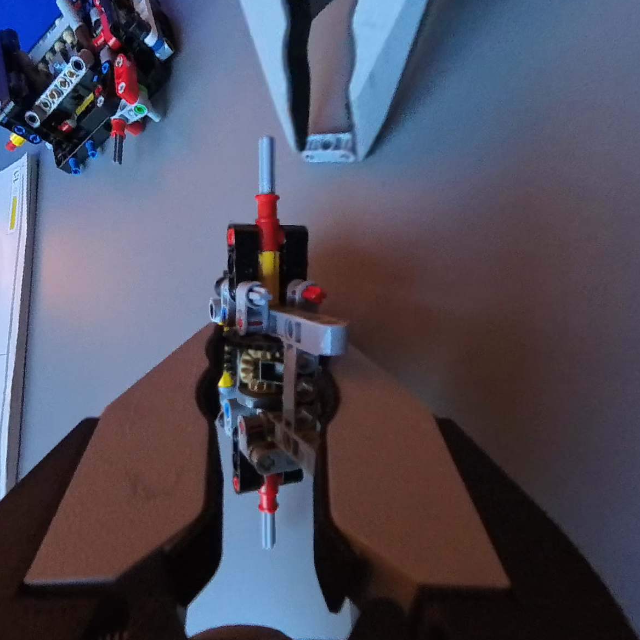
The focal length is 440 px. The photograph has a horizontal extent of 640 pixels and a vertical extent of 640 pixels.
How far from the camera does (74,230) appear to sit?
0.834ft

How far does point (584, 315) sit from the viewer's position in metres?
0.14

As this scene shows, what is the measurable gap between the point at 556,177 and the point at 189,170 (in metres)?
0.16

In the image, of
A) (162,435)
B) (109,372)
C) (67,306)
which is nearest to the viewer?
(162,435)

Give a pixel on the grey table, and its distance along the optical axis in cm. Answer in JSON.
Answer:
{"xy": [542, 357], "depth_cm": 14.5}

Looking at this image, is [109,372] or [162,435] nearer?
[162,435]

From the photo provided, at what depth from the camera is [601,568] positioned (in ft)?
0.41

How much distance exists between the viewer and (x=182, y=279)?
21.1cm

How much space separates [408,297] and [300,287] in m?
0.05

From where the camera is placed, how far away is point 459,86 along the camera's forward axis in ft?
0.58

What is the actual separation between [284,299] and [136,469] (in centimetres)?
7.6

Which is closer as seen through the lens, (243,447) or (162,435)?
(162,435)

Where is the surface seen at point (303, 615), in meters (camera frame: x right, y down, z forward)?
(-0.007, 0.109, 0.151)

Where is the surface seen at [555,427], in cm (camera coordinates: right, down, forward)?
(6.9, 3.3, 13.8)

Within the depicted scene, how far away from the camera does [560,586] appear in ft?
0.21

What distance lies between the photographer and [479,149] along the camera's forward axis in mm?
169

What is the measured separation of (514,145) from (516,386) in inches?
3.20

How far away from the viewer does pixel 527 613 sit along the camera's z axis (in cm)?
5.9
